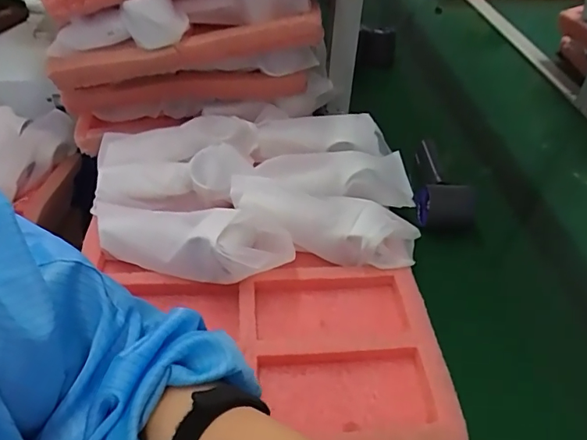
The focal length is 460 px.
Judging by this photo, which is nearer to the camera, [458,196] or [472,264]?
[458,196]

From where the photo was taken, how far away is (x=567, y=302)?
2.175ft

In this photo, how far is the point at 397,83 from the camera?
40.84 inches

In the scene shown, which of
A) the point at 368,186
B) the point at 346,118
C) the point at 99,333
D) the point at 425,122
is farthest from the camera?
the point at 425,122

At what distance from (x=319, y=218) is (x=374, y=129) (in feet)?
0.587

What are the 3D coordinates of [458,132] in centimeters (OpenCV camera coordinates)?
(42.2, -22.4, 118.8)

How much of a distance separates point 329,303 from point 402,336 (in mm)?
82

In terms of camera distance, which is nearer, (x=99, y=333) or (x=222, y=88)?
(x=99, y=333)

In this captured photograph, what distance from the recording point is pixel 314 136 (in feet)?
1.950

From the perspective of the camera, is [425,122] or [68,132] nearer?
[68,132]

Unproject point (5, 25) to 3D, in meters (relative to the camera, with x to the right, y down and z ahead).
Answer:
(-0.519, -0.351, 0.838)

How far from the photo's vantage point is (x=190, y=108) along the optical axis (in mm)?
650

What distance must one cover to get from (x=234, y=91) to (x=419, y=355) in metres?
0.416

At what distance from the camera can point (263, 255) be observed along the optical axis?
424 millimetres

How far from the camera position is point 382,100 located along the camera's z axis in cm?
112.8

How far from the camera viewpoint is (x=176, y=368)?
27.5 cm

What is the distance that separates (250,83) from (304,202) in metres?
0.225

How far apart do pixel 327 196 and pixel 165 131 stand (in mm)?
234

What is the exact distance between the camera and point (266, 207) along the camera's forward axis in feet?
1.575

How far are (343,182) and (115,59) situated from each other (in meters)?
0.303

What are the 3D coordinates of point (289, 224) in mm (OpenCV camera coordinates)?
(-4, 4, 471)

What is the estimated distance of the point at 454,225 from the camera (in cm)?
55.9

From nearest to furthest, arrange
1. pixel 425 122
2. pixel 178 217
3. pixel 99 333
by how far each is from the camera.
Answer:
pixel 99 333 → pixel 178 217 → pixel 425 122
